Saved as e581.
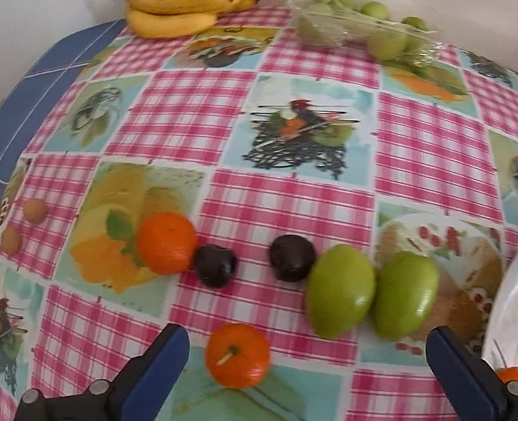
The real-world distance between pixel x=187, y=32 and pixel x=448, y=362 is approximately 43.3 centimeters.
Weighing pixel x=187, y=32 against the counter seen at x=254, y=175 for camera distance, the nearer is the counter seen at x=254, y=175.
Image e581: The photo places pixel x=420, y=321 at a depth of 13.6 centimeters.
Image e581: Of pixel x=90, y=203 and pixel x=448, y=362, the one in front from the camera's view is pixel x=448, y=362.
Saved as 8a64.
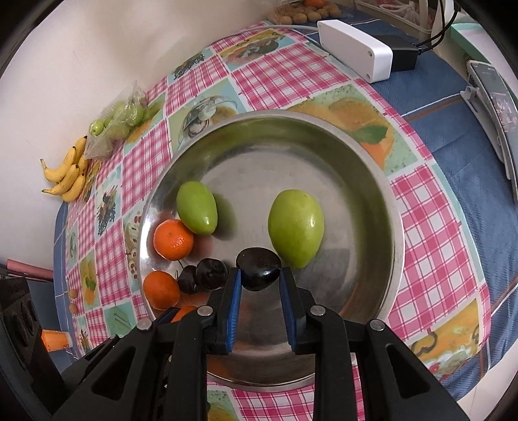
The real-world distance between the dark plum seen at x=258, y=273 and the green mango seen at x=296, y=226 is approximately 3.8 centimeters.
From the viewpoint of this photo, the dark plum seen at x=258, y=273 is 11.9 centimeters away.
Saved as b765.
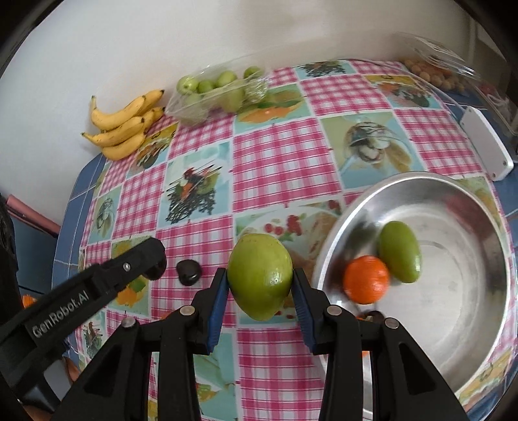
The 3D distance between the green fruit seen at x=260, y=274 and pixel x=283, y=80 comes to 36.4 centimeters.
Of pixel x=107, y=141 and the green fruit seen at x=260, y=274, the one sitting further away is pixel x=107, y=141.
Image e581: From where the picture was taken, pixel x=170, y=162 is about 23.4 centimeters away.
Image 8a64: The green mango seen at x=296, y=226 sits 12.5 centimeters from the camera.
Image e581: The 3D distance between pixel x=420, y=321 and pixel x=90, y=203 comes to 27.1 centimeters.
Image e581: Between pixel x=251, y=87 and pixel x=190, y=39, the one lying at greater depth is pixel x=190, y=39.
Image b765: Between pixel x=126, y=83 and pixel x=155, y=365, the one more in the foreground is pixel x=155, y=365.
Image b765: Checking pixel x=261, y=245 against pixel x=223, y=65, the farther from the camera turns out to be pixel x=223, y=65.
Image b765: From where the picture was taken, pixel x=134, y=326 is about 6.2 centimeters away.
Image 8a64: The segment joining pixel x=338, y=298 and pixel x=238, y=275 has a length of 7.9 centimeters.
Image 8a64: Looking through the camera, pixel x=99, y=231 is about 29.4 centimeters away.
